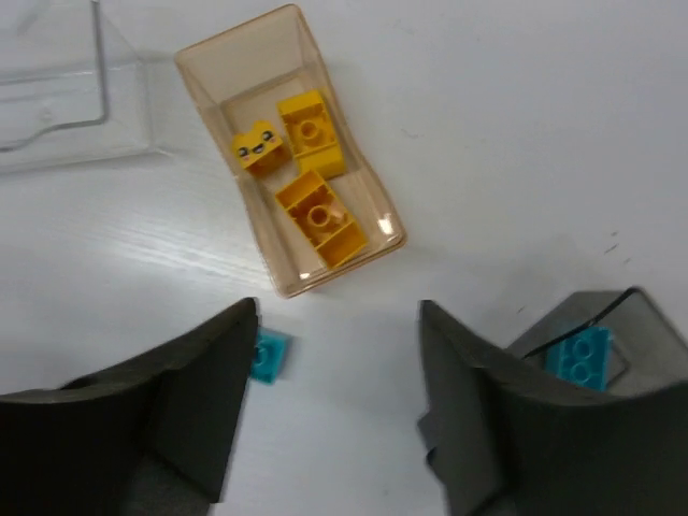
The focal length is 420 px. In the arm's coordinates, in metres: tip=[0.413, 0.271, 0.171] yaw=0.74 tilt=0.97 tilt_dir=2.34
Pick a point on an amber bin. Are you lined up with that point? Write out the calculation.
Amber bin: pixel (266, 59)
Where the gripper would land, going straight down: (354, 303)
Error right in the picture ≈ -0.060 m
Error up in the picture ≈ 0.164 m
Picture right, in the arm's axes = (cos(yaw), sin(yaw)) = (cos(0.74), sin(0.74)) = (0.738, 0.674)
Picture up, in the arm's axes = (-sin(yaw), cos(yaw)) = (-0.674, 0.738)
Move = error right * picture right + error up * picture up = -0.060 * (0.738, 0.674) + 0.164 * (-0.674, 0.738) = (-0.155, 0.081) m
Target = tip + move = (0.413, 0.271) + (-0.155, 0.081) = (0.258, 0.352) m
Length of the move = sqrt((-0.155)^2 + 0.081^2) = 0.175 m
Lined up (within 0.02 m)? 0.175 >= 0.02, so no
